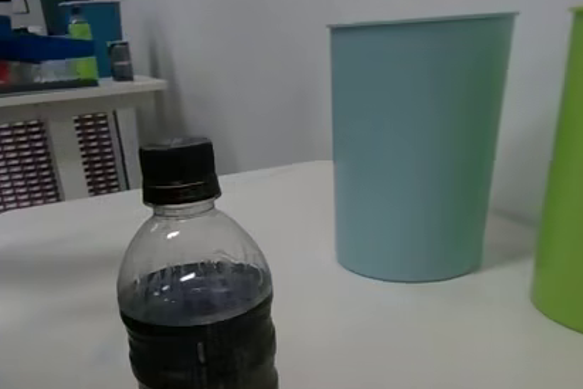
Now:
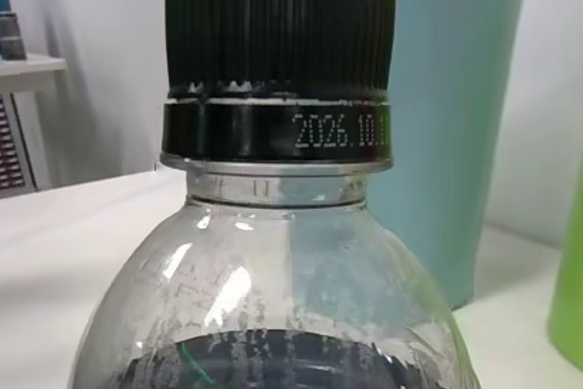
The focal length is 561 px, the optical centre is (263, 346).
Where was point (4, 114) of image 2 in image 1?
[107, 128]
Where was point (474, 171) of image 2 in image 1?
[474, 167]
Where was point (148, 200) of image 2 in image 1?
[230, 196]
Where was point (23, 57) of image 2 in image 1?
[131, 78]
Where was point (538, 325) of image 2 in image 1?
[526, 290]
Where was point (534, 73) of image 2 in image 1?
[547, 93]
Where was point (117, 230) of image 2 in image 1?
hidden
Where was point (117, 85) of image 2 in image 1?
[209, 103]
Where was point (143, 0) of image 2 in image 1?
[236, 30]
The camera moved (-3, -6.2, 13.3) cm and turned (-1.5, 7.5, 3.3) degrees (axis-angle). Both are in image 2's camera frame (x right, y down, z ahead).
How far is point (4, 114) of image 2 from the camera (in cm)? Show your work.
Match in image 1: (107, 128)
Lens distortion: small
With the camera's turn undone = (107, 128) rotated by (1.5, -7.5, -3.3) degrees = (8, 112)
Disparity in x = 8 - 4 = 4 px, too small to triangulate
Depth by eye: about 259.3 cm
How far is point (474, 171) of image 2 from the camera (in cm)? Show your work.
Match in image 1: (474, 167)
Lens distortion: small
With the camera's turn undone = (474, 167) rotated by (1.5, -7.5, -3.3) degrees = (385, 148)
Disparity in x = 385 - 474 = -89 px
Pixels from centre = 385 - 263 = 122 px
Depth = (focal length * move right - pixels from centre * move ahead) / disparity = (561 * (-3) - 122 * 13.3) / (-89) = (-1683 - 1622.6) / (-89) = -3305.6 / (-89) = 37.1 cm
